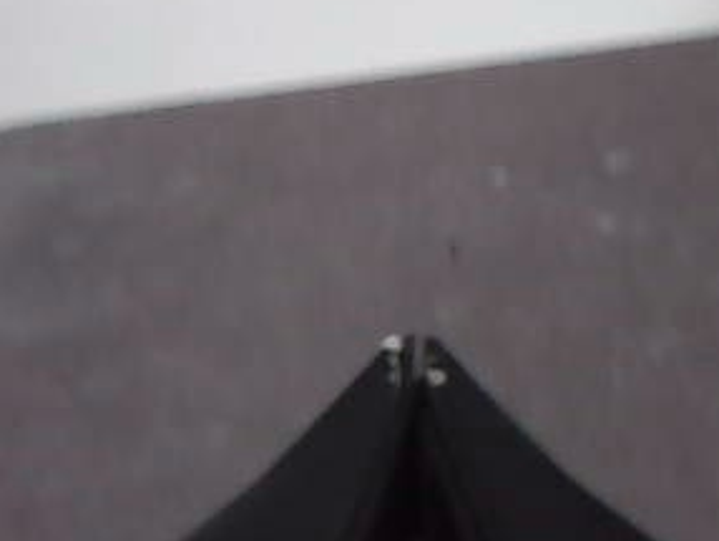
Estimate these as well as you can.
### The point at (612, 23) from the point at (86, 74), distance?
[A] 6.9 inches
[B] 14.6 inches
[B] 14.6 inches

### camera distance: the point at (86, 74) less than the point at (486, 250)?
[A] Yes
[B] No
[B] No

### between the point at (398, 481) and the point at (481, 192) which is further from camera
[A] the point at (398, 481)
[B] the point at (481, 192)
[B] the point at (481, 192)

